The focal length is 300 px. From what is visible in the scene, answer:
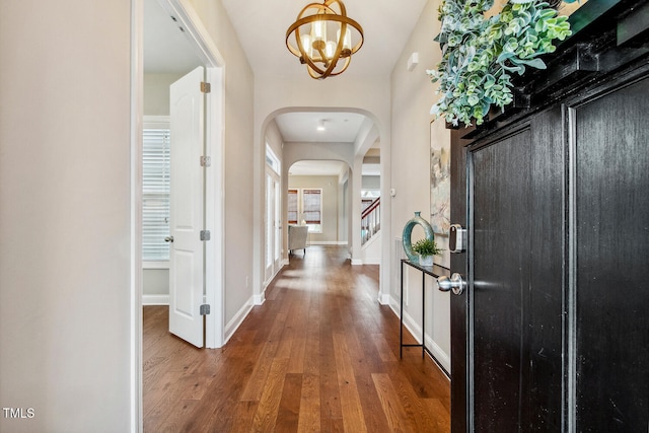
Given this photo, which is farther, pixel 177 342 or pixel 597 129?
pixel 177 342

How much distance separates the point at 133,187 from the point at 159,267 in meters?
2.86

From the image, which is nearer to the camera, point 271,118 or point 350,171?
point 271,118

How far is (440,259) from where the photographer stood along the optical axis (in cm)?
227

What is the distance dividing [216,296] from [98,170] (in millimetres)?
1610

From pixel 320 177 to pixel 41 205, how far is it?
36.7 feet

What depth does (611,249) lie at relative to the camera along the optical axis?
1.61 feet

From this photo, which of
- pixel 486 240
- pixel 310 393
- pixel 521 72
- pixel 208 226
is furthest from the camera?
pixel 208 226

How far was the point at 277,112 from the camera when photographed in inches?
152

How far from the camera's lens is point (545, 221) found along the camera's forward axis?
62cm

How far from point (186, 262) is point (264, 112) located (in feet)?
7.08

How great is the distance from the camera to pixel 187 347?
255 centimetres

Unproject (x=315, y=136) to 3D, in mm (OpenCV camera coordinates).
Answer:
(-199, -1845, 6836)

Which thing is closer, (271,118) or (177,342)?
(177,342)

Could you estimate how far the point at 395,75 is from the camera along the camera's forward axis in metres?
3.53

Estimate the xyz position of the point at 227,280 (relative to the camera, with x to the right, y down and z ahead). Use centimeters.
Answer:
(-88, 58, 271)

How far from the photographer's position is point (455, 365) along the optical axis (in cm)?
103

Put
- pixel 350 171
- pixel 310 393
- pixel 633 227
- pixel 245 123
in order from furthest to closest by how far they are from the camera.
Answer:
pixel 350 171 → pixel 245 123 → pixel 310 393 → pixel 633 227

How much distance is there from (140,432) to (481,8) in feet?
6.58

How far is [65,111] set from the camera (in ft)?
3.21

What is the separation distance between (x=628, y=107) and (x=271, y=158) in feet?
18.3

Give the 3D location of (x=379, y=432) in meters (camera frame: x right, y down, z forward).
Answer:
(0.29, 1.13, 1.56)

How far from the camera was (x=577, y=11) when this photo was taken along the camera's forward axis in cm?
51
